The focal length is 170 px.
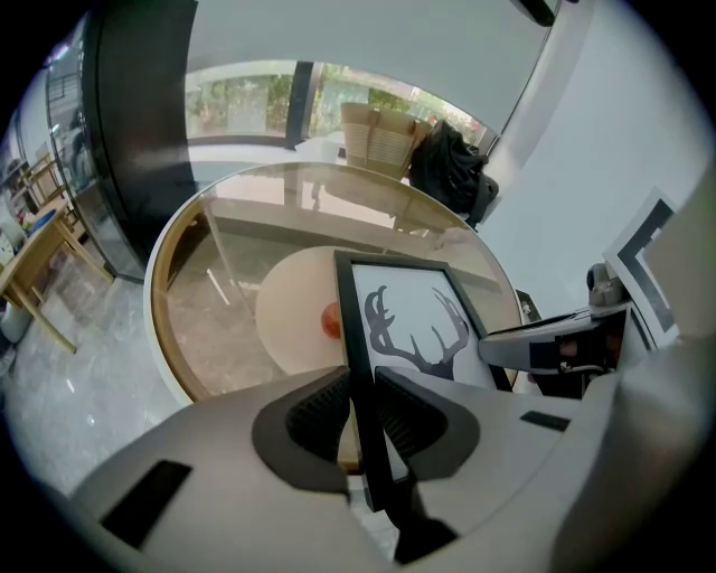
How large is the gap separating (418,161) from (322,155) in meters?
0.353

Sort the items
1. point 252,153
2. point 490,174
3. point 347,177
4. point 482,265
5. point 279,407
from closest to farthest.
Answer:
point 279,407
point 482,265
point 347,177
point 252,153
point 490,174

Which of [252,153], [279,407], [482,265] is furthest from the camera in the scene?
[252,153]

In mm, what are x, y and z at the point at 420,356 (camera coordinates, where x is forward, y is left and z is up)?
(128, -51, -61)

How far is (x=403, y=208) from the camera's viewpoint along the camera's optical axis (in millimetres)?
497

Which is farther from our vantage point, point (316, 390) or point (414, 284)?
point (414, 284)

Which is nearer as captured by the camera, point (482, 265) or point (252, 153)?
point (482, 265)

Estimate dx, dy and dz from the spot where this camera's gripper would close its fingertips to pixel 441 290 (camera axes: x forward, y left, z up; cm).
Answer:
(5.4, -7.7, 4.5)

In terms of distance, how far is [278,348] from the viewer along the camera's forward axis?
0.313 m

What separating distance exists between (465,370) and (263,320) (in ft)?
1.218

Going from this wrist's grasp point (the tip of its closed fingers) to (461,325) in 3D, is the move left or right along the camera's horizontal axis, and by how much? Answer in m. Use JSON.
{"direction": "right", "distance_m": 0.094}

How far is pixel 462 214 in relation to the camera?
621mm

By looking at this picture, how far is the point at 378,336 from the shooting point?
5.00 inches

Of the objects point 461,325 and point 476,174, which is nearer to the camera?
point 461,325

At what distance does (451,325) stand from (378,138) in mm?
642

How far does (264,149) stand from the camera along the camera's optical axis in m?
0.592

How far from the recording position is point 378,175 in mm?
445

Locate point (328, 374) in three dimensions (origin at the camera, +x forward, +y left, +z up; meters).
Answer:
(0.091, 0.018, -0.054)

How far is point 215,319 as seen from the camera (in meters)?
0.473

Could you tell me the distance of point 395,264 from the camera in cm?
15.9

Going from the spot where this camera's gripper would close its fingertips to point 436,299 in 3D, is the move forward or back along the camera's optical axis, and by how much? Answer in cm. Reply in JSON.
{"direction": "forward", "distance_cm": 4.7}

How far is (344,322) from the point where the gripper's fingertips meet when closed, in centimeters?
3.3

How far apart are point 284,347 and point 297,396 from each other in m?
0.296

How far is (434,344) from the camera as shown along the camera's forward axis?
5.36 inches

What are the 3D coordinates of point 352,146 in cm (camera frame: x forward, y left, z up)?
(51.6, 2.2, 50.0)

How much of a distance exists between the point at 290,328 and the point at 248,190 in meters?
0.309

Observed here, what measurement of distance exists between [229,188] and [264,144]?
26.32 inches
